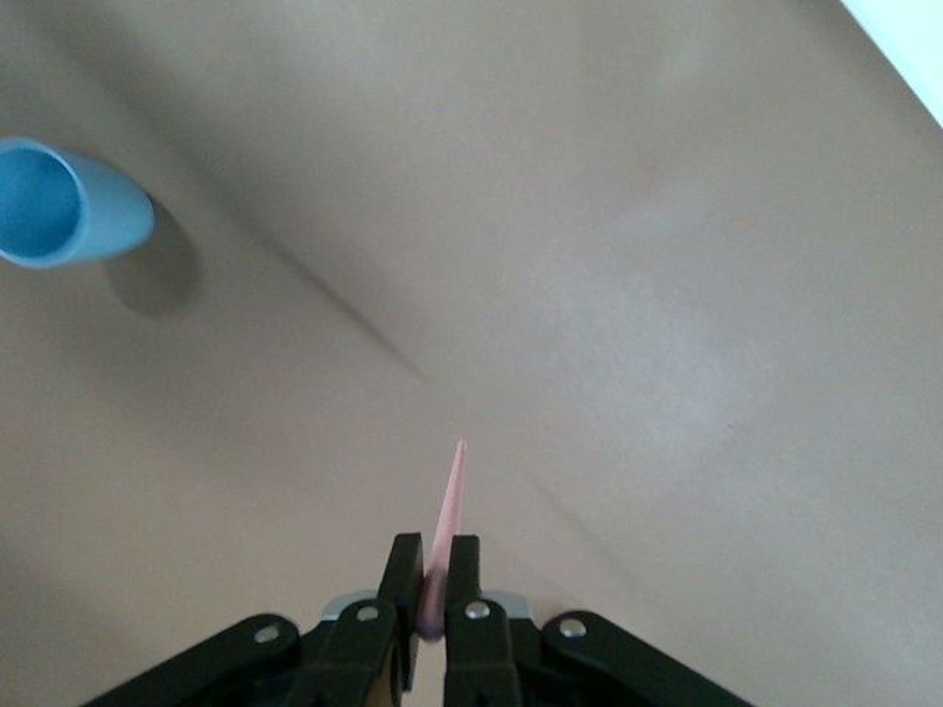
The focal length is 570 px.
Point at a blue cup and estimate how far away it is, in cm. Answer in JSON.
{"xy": [69, 209], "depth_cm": 44.4}
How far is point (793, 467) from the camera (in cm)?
50.5
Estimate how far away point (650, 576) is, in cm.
52.6
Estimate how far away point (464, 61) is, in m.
0.444
